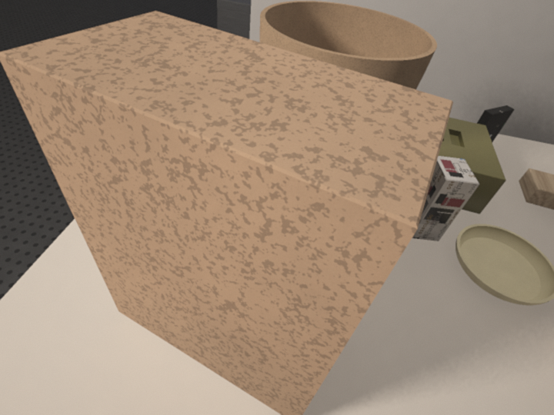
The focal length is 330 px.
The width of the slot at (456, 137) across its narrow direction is 0.016 metres.
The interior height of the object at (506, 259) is 0.012 metres.
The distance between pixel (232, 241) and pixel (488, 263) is 0.317 metres.
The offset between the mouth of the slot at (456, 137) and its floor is 0.007 metres.
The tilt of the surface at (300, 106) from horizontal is 0 degrees.
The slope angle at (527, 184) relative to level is 90 degrees.
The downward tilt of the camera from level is 44 degrees.
